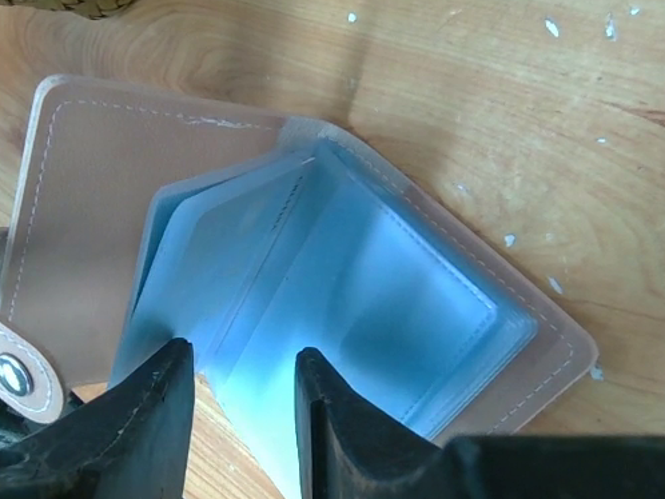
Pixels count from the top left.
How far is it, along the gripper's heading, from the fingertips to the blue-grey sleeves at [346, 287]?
0.009m
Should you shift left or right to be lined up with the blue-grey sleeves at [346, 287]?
Right
